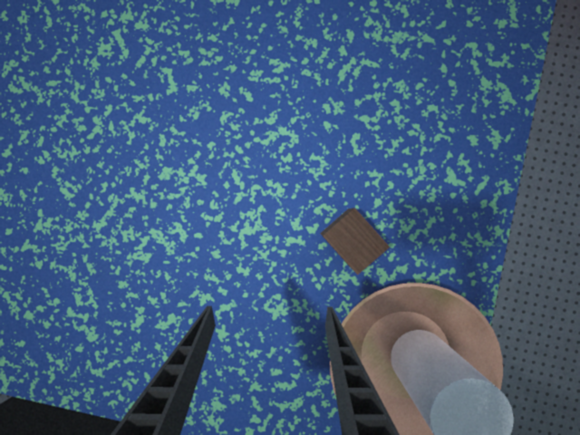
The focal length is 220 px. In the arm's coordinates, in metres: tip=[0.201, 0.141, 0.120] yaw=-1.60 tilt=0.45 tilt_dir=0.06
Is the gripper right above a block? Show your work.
Block: pixel (354, 240)
Spot straight below the gripper: (282, 272)
Offset right in the image ≈ 0.067 m
Offset up in the image ≈ 0.037 m
Image right, in the arm's axes = (cos(yaw), sin(yaw)) = (cos(-1.60), sin(-1.60)) = (-0.029, -1.000)
Image up, in the arm's axes = (-sin(yaw), cos(yaw)) = (1.000, -0.029)
Move = offset right * image right + offset up * image up = 0.067 * (-0.029, -1.000) + 0.037 * (1.000, -0.029) = (0.035, -0.068) m
New position = tip + move = (0.201, 0.141) + (0.035, -0.068) = (0.236, 0.073) m
Length of the move = sqrt(0.035^2 + (-0.068)^2) = 0.076 m
Lined up (within 0.02 m)? 0.076 >= 0.02, so no
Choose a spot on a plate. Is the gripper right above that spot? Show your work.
Plate: pixel (414, 314)
Spot straight below the gripper: (282, 272)
Offset right in the image ≈ 0.131 m
Offset up in the image ≈ -0.037 m
Image right, in the arm's axes = (cos(yaw), sin(yaw)) = (cos(-1.60), sin(-1.60)) = (-0.029, -1.000)
Image up, in the arm's axes = (-sin(yaw), cos(yaw)) = (1.000, -0.029)
Move = offset right * image right + offset up * image up = 0.131 * (-0.029, -1.000) + (-0.037) * (1.000, -0.029) = (-0.041, -0.130) m
New position = tip + move = (0.201, 0.141) + (-0.041, -0.130) = (0.160, 0.011) m
Length of the move = sqrt((-0.041)^2 + (-0.130)^2) = 0.136 m
Lined up (within 0.02 m)? 0.136 >= 0.02, so no
